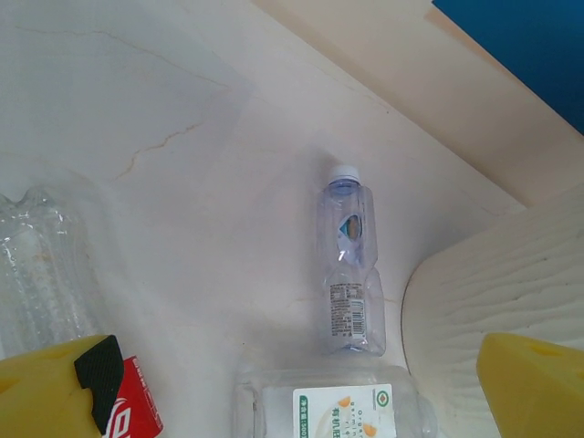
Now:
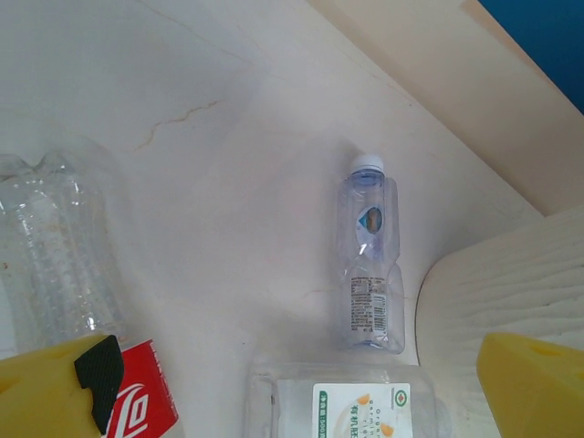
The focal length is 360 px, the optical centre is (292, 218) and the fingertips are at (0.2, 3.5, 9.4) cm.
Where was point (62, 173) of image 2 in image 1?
[44, 206]
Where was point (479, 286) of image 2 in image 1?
[457, 285]
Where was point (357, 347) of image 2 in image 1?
[339, 351]
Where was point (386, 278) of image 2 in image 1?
[363, 283]
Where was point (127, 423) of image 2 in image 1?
[110, 435]
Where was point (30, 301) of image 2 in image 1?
[17, 327]
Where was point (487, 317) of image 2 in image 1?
[465, 314]
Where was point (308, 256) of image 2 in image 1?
[291, 267]
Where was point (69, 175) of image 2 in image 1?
[51, 207]
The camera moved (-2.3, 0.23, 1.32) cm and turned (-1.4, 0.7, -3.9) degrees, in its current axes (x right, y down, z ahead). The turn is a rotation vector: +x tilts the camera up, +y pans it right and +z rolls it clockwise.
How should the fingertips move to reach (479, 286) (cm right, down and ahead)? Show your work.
Match in image 1: (457, 285)
Lens distortion: small
With the camera's turn undone = (457, 285) rotated by (1.4, -0.7, 3.9) degrees = (446, 286)
Parallax in x = 446 - 479 = -33 px
Pixels from centre = 446 - 292 = 154 px
Depth = (focal length · move right - pixels from centre · move ahead) / parallax = (360 · (-2.3) - 154 · 1.32) / (-33) = (-828 - 203.28) / (-33) = -1031.28 / (-33) = 31.3 cm
Right of the camera ≈ 16.5 cm
Down from the camera ≈ 6.0 cm
Offset = (right, down, depth) - fingertips = (16.5, 6.0, 31.3) - (0.2, 3.5, 9.4) = (16.3, 2.5, 21.9) cm
Between the fingers? no
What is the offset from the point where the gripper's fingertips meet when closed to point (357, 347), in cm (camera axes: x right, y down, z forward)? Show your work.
Match in image 1: (339, 351)
Lens distortion: small
With the camera's turn undone = (339, 351) rotated by (1.4, -0.7, 3.9) degrees = (325, 344)
Parallax in x = 325 - 357 = -32 px
Pixels from centre = 325 - 292 = 33 px
Depth = (focal length · move right - pixels from centre · move ahead) / parallax = (360 · (-2.3) - 33 · 1.32) / (-32) = (-828 - 43.56) / (-32) = -871.56 / (-32) = 27.2 cm
Right of the camera = (x - centre x) · depth / focal length = (357 - 292) · 27.2 / 360 = 4.9 cm
Down from the camera = (y - centre y) · depth / focal length = (347 - 218) · 27.2 / 360 = 9.7 cm
Offset = (right, down, depth) - fingertips = (4.9, 9.7, 27.2) - (0.2, 3.5, 9.4) = (4.7, 6.2, 17.8) cm
Between the fingers? no
